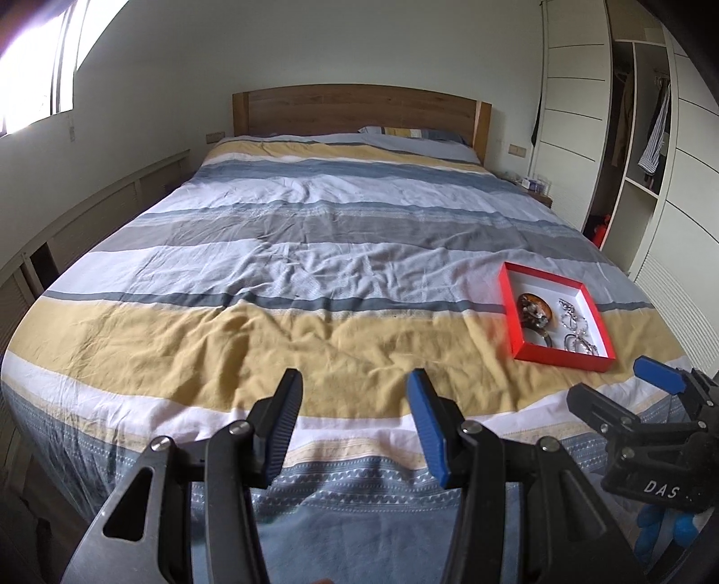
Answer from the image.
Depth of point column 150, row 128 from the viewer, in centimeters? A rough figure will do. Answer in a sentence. Point column 150, row 128 has a depth from the camera of 115 cm.
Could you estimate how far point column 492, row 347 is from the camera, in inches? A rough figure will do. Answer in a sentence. The estimated depth of point column 492, row 347 from the camera is 14 in.
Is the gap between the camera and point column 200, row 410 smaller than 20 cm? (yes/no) no
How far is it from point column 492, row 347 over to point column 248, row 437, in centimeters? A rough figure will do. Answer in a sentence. Point column 492, row 347 and point column 248, row 437 are 35 cm apart.
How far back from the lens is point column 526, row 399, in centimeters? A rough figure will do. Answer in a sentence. The range from the camera to point column 526, row 399 is 29 cm.
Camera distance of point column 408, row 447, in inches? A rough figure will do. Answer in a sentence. The distance from the camera to point column 408, row 447 is 9 in.
